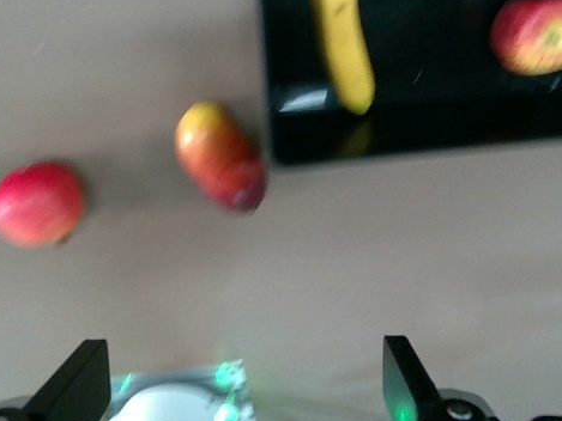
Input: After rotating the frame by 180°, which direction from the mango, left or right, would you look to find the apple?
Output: Left.
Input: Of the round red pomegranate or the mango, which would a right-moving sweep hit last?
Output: The mango.
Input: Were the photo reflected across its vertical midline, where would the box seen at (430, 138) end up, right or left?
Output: Left.
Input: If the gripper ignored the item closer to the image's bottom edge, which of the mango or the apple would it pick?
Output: The apple.
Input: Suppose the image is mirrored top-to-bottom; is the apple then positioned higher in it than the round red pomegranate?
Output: No.
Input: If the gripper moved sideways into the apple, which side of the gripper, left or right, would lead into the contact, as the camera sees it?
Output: Right.
